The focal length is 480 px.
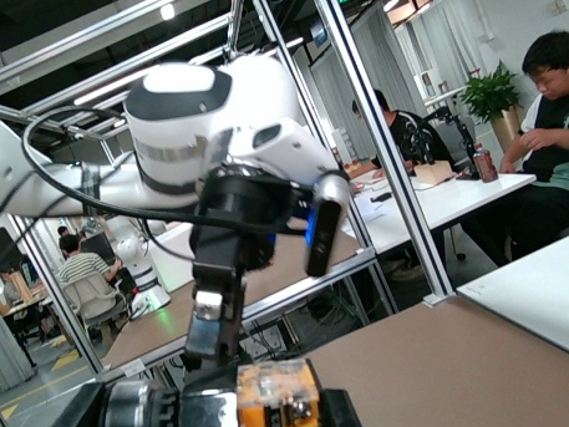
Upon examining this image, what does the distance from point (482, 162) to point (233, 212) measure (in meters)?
2.037

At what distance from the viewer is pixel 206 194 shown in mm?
377

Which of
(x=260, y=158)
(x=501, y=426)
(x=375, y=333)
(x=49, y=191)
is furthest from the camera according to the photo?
(x=375, y=333)

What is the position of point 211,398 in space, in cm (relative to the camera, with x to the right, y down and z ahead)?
(-2.0, 5.2, 13.1)

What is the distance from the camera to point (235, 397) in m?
0.131

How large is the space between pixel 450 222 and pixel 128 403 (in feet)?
6.348

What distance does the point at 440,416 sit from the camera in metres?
0.818

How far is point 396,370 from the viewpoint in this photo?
1.009 metres

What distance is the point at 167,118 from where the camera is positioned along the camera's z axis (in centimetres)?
39.9

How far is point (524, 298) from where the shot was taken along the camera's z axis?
1089 mm

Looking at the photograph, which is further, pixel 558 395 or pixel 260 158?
pixel 558 395

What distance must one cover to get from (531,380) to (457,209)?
1231mm

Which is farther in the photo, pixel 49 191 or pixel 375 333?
pixel 375 333

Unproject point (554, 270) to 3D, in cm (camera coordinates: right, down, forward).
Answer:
(62.7, 13.4, 115.5)

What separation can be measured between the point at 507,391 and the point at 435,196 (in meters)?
1.620

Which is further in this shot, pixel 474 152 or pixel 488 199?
pixel 474 152

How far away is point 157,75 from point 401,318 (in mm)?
987

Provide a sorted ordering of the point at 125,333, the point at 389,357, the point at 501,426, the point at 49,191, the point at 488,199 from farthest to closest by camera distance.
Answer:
the point at 125,333, the point at 488,199, the point at 389,357, the point at 501,426, the point at 49,191

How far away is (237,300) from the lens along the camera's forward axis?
371 mm

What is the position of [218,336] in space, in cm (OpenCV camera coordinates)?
(-4.9, 9.1, 34.8)

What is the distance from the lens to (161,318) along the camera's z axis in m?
2.208

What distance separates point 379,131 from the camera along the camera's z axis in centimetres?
117.0

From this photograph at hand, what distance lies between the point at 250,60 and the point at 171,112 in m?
0.098
